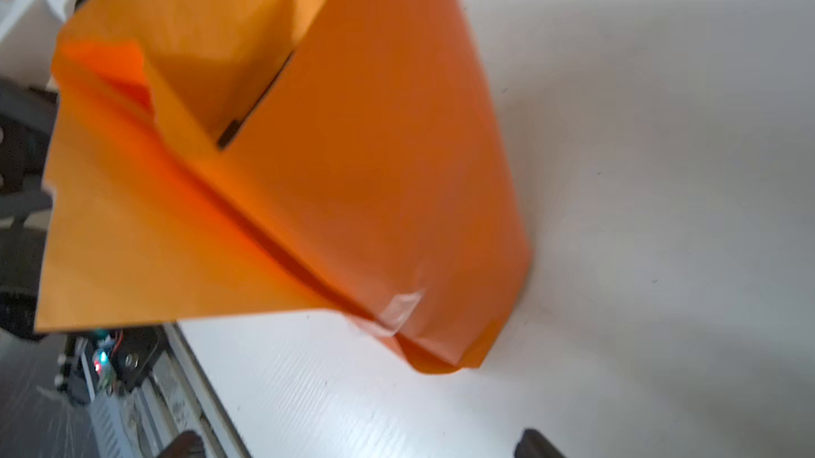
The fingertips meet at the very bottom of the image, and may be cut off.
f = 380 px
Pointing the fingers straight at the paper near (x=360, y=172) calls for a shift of 0.2 cm right and 5.7 cm up.
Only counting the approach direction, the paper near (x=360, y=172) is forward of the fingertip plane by 3.4 cm.
